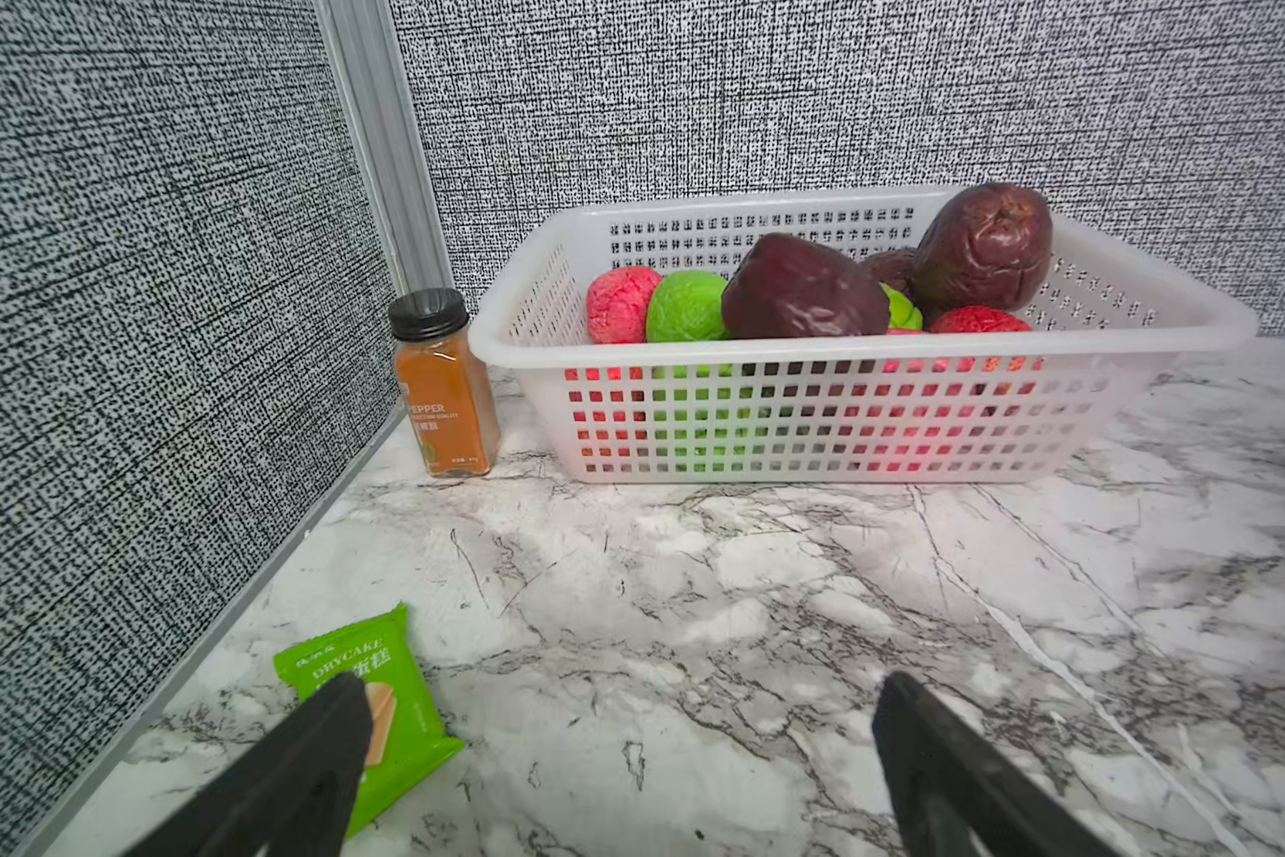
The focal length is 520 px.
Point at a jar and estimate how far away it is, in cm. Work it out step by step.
Position in the image: (442, 376)
Endpoints: (421, 290), (467, 475)
Span in the image = √((467 - 421)² + (475 - 290)²) = 191 px
True span ≈ 10.8 cm
Depth = focal length × true span / span in the image = 520 × 10.8 / 191 = 29.4 cm
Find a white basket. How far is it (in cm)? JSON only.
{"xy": [859, 408], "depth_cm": 25.0}
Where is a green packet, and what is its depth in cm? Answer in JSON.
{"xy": [411, 746], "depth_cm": 19.0}
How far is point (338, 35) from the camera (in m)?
0.415
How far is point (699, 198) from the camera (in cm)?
43.3
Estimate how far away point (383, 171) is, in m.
0.455
